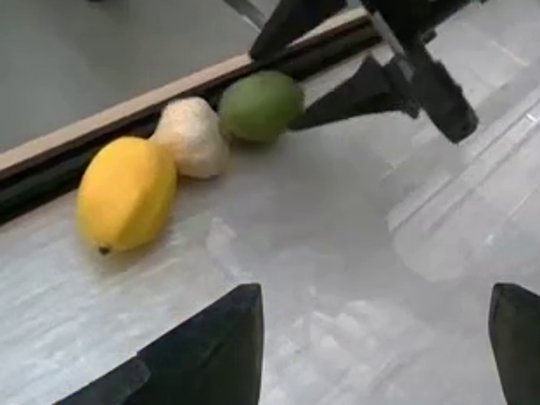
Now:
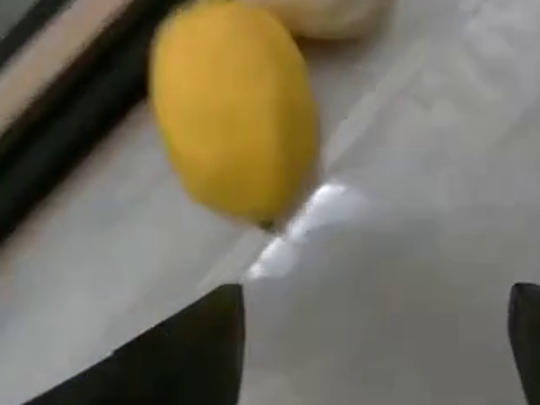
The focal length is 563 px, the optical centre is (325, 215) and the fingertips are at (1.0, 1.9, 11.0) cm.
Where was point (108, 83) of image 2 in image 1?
[22, 185]
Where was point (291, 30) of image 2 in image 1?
[176, 165]
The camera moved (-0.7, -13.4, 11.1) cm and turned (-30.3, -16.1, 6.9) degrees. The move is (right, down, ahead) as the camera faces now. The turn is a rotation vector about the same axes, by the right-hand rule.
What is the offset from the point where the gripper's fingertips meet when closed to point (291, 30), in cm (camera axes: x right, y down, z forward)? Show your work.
Match in image 1: (176, 165)
Lens distortion: small
Without the rotation = (176, 165) rotated by (30.3, 16.1, -6.9) degrees = (301, -163)
Shift in y = -163 - 30 = -193 px
Pixels from centre = -163 - 215 = -378 px
Depth = (focal length * move down - pixels from centre * move ahead) / shift = (563 * (-13.4) - (-378) * 11.1) / (-193) = (-7544.2 - (-4195.8)) / (-193) = -3348.4 / (-193) = 17.3 cm
Right of the camera = (x - centre x) * depth / focal length = (291 - 325) * 17.3 / 563 = -1.0 cm
Down from the camera = (y - centre y) * depth / focal length = (30 - 215) * 17.3 / 563 = -5.7 cm
From the fingertips = (right, down, depth) - fingertips = (-1.0, -5.7, 17.3) - (1.0, 1.9, 11.0) = (-2.0, -7.6, 6.3) cm
Between the fingers? no
